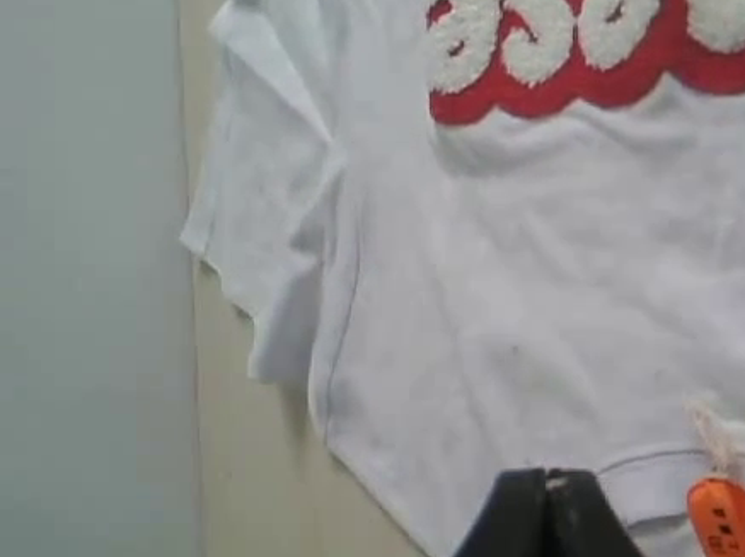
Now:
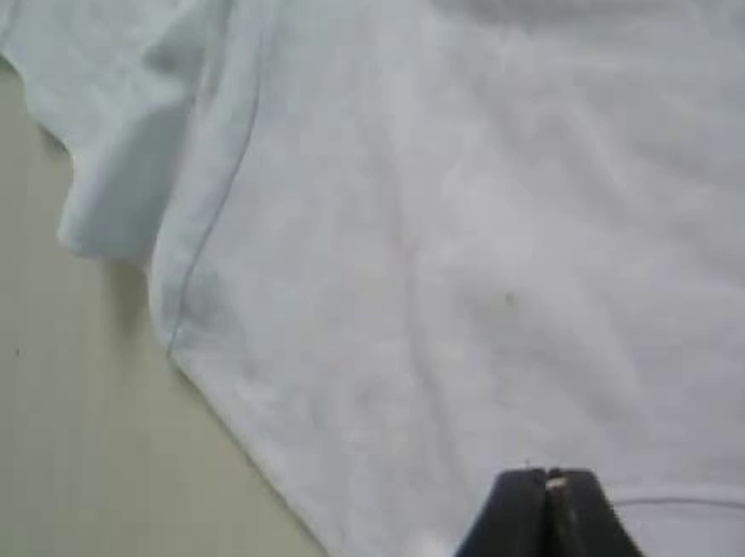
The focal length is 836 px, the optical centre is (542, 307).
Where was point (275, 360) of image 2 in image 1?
[389, 430]
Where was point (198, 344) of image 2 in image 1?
[341, 431]
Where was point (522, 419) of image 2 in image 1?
[536, 431]
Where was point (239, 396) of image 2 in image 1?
[371, 463]
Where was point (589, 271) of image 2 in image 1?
[555, 321]
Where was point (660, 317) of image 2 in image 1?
[598, 340]
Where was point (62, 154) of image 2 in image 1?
[247, 320]
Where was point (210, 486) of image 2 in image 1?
[361, 536]
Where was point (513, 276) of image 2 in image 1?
[516, 335]
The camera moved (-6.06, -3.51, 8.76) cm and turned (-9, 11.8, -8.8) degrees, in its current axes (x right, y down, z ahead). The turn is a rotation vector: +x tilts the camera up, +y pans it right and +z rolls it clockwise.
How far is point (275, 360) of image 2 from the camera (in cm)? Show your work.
In image 1: (389, 430)
Lens distortion: small
Without the rotation = (389, 430) rotated by (9, -11.8, 8.8) degrees = (196, 262)
Disparity in y = 262 − 360 = -98 px
Pixels from centre = 262 − 307 = -45 px
Depth = (focal length × move down − pixels from centre × move ahead) / disparity = (836 × (-3.51) − (-45) × 8.76) / (-98) = (-2934.36 − (-394.2)) / (-98) = -2540.16 / (-98) = 25.9 cm
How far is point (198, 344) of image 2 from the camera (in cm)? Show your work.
In image 1: (341, 431)
Lens distortion: small
Without the rotation = (341, 431) rotated by (9, -11.8, 8.8) degrees = (141, 255)
Disparity in y = 255 − 344 = -89 px
Pixels from centre = 255 − 307 = -52 px
Depth = (focal length × move down − pixels from centre × move ahead) / disparity = (836 × (-3.51) − (-52) × 8.76) / (-89) = (-2934.36 − (-455.52)) / (-89) = -2478.84 / (-89) = 27.9 cm
